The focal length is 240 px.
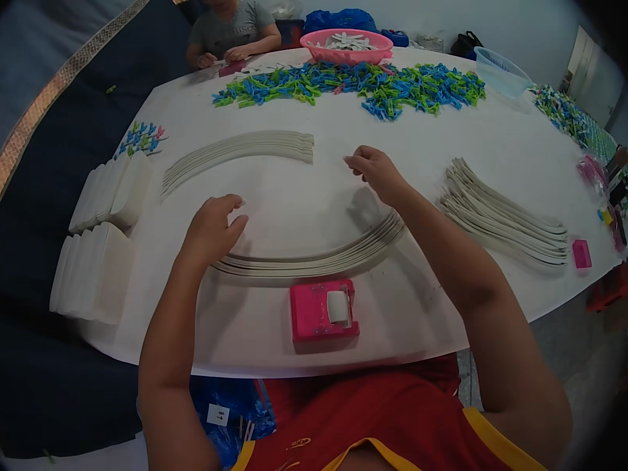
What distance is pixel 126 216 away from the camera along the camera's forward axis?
1.583ft

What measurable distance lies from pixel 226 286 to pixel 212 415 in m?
0.715

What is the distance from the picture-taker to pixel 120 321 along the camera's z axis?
1.317 feet

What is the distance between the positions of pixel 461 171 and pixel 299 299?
0.484 meters

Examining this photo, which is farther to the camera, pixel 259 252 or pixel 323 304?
pixel 259 252

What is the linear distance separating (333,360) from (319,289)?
0.131 meters

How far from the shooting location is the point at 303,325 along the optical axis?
36.6cm

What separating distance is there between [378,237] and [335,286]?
12.9 cm

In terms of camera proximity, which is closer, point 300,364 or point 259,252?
point 300,364

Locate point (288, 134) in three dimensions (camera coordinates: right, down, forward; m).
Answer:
(-0.060, -0.252, 0.562)

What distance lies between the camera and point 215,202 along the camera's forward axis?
0.383 m

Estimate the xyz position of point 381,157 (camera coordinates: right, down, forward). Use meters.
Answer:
(0.125, -0.141, 0.408)

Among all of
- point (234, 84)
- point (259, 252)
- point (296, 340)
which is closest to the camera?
point (296, 340)

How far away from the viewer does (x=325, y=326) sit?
366 millimetres

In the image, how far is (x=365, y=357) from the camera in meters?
0.377

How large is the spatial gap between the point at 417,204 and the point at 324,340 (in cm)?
27.7

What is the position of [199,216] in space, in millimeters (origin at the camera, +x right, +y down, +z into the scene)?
(-187, -31, 362)

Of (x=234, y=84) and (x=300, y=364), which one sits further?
(x=234, y=84)

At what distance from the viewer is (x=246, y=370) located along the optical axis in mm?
375

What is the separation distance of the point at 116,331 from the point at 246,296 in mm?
360

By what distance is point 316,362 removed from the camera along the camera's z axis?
0.378m

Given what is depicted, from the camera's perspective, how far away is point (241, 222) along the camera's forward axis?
0.399 meters

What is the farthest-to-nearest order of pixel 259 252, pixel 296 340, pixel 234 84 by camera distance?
pixel 234 84 > pixel 259 252 > pixel 296 340
